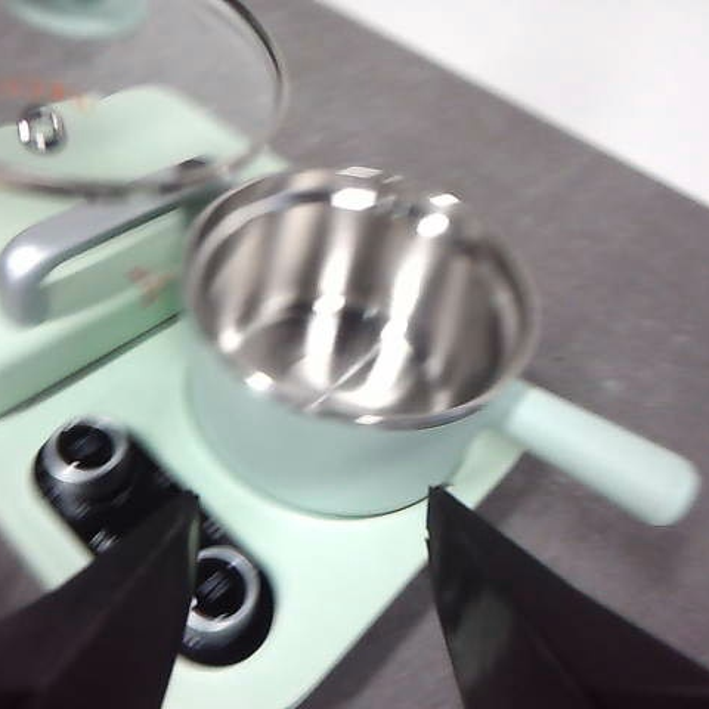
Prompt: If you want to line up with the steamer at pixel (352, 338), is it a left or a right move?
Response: Right

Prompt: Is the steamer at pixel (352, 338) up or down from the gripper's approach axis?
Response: Down

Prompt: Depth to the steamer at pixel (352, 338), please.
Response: 366 millimetres

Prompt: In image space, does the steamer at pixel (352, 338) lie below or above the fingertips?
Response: Above

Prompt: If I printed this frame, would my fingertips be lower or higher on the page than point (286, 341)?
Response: Lower

